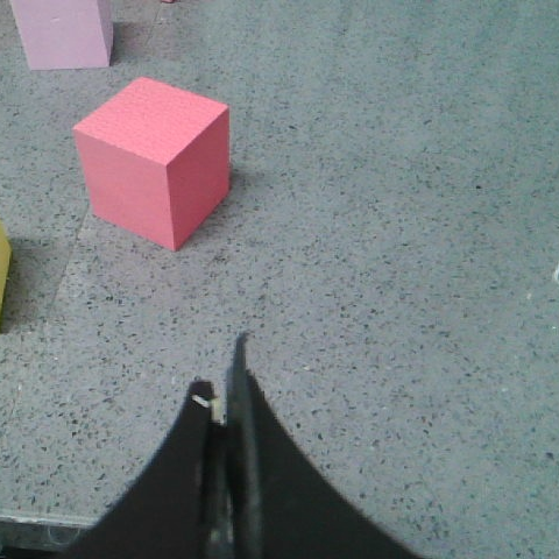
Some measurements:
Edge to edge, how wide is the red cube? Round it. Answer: about 10 cm
